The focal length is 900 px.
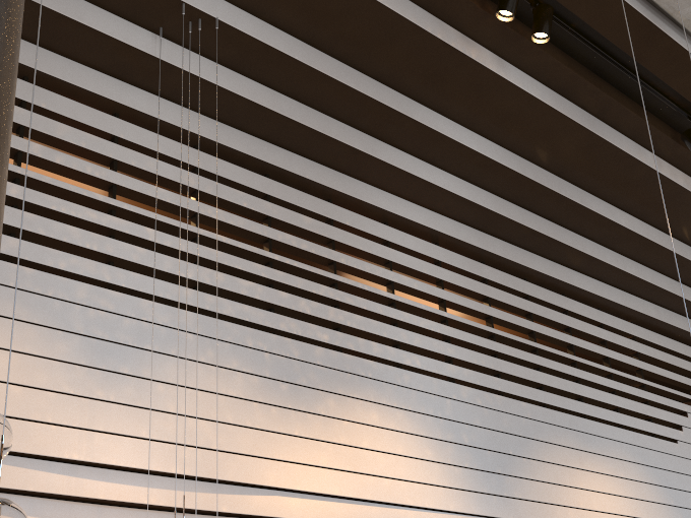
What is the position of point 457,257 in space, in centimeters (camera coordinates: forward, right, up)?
(776, 97, 1)

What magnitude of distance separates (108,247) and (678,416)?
6496 mm

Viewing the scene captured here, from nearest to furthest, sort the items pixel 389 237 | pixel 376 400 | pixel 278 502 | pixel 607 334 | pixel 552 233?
1. pixel 278 502
2. pixel 376 400
3. pixel 389 237
4. pixel 552 233
5. pixel 607 334

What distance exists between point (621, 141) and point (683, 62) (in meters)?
0.88

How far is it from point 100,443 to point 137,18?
2622mm

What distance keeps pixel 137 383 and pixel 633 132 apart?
15.7 feet

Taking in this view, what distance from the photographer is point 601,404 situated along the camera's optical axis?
8464 mm

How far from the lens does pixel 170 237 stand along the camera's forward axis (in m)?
5.67

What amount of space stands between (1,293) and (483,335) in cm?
423

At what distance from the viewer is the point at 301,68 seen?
6.19m

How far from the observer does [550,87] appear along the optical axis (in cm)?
708

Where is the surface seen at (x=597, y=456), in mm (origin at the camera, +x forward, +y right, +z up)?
(7949, 2282, -1785)

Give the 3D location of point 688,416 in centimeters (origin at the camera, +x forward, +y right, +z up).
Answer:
(940, 367, -168)

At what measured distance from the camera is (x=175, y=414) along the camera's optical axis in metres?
5.18

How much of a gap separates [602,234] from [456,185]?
188 cm

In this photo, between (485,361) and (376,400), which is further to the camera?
(485,361)

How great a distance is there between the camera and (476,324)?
7.51 m

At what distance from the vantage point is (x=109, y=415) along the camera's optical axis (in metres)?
4.89

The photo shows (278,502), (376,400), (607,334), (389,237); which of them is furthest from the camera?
(607,334)

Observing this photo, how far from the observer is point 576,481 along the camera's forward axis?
7.59 m

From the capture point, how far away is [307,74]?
20.5ft

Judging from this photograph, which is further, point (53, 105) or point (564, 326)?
point (564, 326)

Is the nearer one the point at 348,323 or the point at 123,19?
the point at 123,19
